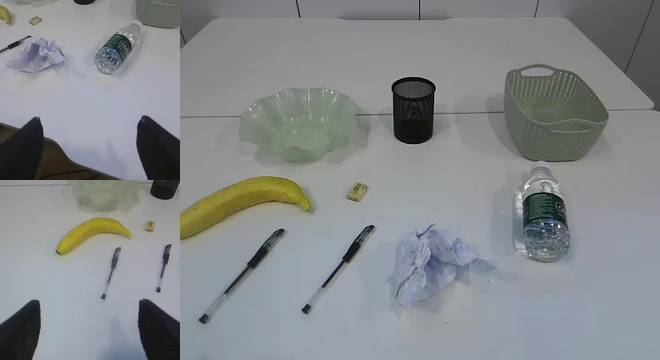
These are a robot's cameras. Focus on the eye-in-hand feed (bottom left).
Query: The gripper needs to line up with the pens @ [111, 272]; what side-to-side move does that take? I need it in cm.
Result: 5.5 cm right, more or less.
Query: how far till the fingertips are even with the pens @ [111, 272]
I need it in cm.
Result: 28.5 cm from the fingertips.
